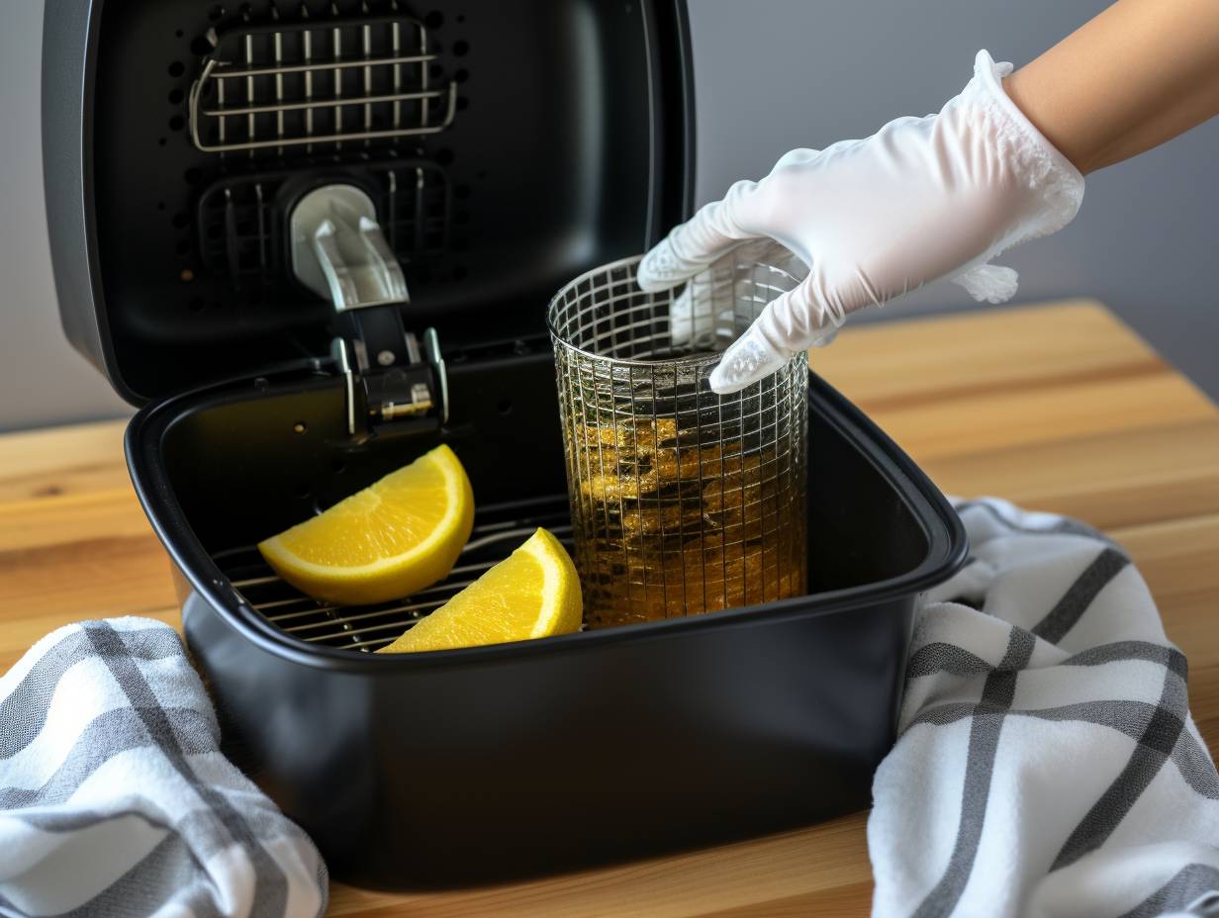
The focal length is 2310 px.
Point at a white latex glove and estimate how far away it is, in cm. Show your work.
Pixel: (881, 220)
Opposite edges: (676, 304), (1056, 150)
Size in pixels = sqrt((1056 - 676)^2 + (304 - 150)^2) = 410 px
Actual size: about 15.7 cm
Distance from the camera = focal length * actual size / size in pixels = 2310 * 15.7 / 410 = 88.5 cm
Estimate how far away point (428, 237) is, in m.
1.046
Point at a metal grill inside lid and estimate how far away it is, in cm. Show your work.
Pixel: (317, 85)
Opposite edges: (190, 98), (453, 83)
Size in pixels = sqrt((453 - 190)^2 + (98 - 83)^2) = 263 px
Actual size: about 11.2 cm
Distance from the camera = focal length * actual size / size in pixels = 2310 * 11.2 / 263 = 98.4 cm
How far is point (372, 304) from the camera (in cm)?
99.1
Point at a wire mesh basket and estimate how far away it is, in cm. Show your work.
Pixel: (677, 445)
Opposite edges: (636, 258), (703, 609)
Size in pixels = sqrt((703 - 636)^2 + (609 - 258)^2) = 357 px
Actual size: about 14.4 cm
Distance from the camera = focal length * actual size / size in pixels = 2310 * 14.4 / 357 = 93.2 cm
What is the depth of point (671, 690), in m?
0.824
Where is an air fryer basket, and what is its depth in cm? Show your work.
Pixel: (535, 698)
Opposite edges: (182, 596), (894, 692)
Size in pixels = sqrt((894 - 182)^2 + (692 - 596)^2) = 718 px
Actual size: about 26.4 cm
Distance from the camera = focal length * actual size / size in pixels = 2310 * 26.4 / 718 = 84.9 cm
